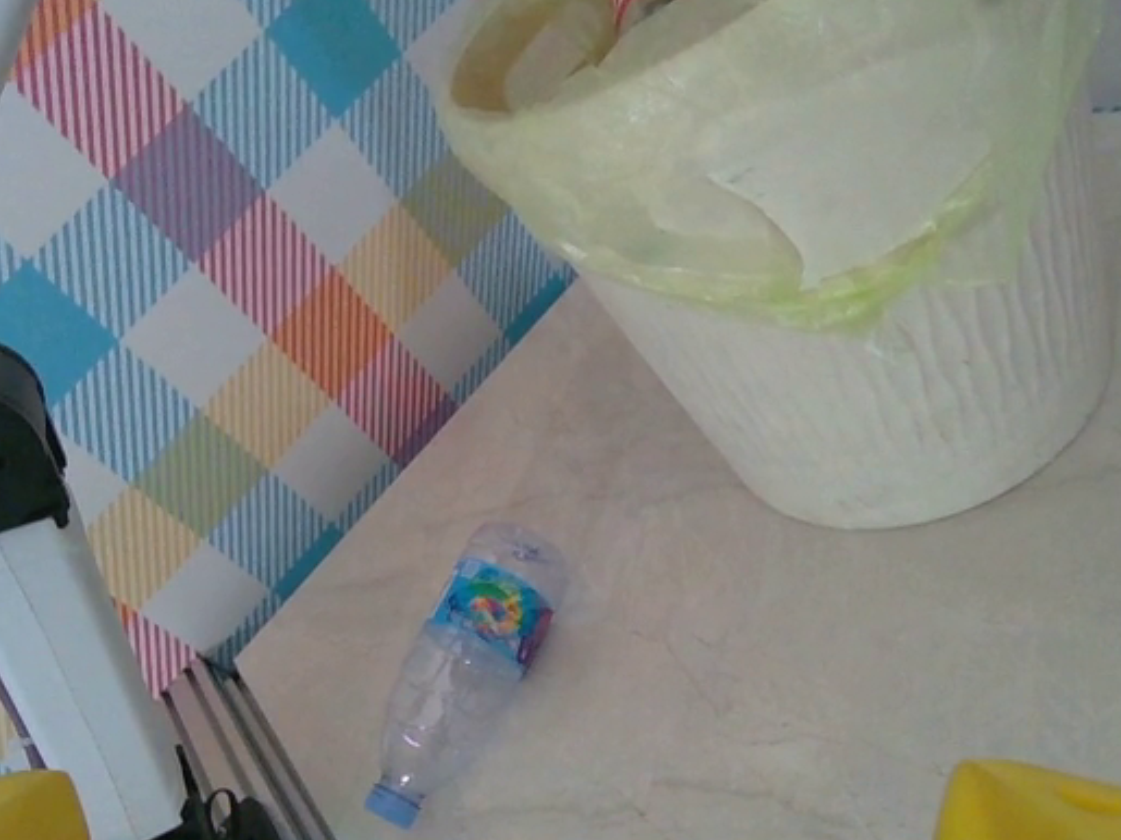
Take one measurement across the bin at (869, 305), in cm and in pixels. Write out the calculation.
Physical size: about 24.5 cm
Edges: (553, 245), (1095, 245)
Size in pixels = 1095 - 553 = 542 px
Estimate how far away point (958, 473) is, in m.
0.427
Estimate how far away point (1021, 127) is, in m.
0.288
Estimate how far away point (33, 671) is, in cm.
39.0
